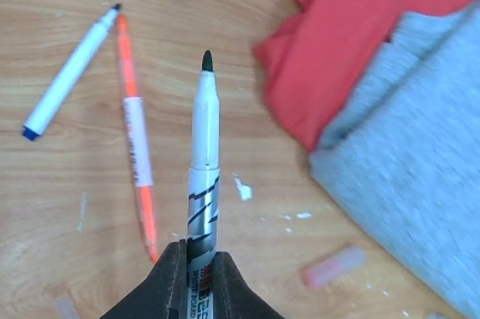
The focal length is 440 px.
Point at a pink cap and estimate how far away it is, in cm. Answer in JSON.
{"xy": [319, 274], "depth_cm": 26.4}
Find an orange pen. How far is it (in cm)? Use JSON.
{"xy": [135, 122], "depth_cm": 23.6}
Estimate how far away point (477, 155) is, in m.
0.251
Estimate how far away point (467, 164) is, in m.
0.251
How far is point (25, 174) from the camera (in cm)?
23.3
